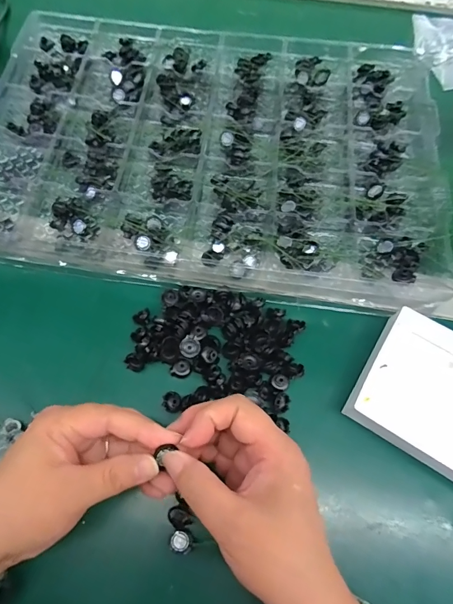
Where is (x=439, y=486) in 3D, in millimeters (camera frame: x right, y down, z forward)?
(159, 140, 289)

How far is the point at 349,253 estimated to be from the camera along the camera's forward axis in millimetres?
348

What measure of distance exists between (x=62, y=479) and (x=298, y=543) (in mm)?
123

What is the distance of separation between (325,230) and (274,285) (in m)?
0.07

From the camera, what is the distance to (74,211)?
0.33 m

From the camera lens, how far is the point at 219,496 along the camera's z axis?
0.618ft

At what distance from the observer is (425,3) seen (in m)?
0.55

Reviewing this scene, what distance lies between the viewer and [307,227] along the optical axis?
1.161 feet

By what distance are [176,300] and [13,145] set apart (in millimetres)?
229

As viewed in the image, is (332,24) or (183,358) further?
(332,24)

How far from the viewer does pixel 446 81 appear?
1.382 ft

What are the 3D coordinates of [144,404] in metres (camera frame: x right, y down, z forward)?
(-0.068, 0.085, 0.303)

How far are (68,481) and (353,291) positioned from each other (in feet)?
0.88

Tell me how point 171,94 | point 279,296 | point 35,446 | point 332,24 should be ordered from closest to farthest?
point 35,446 → point 279,296 → point 171,94 → point 332,24

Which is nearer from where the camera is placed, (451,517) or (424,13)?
(451,517)

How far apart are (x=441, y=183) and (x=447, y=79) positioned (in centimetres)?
13.6

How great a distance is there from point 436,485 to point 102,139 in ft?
1.36

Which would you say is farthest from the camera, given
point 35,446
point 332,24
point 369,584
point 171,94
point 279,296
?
point 332,24

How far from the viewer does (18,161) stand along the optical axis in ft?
1.19

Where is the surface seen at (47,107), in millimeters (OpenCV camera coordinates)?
(-184, -198, 391)

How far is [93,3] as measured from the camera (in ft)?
1.67

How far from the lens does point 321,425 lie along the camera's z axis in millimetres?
305

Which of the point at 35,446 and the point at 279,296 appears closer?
the point at 35,446
